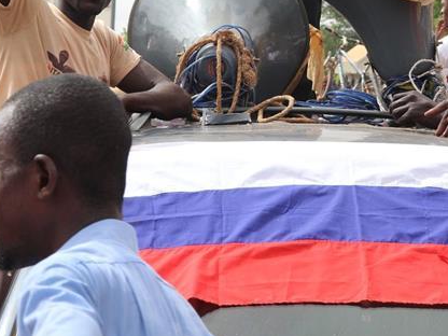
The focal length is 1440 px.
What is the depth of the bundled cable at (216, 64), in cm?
490.2
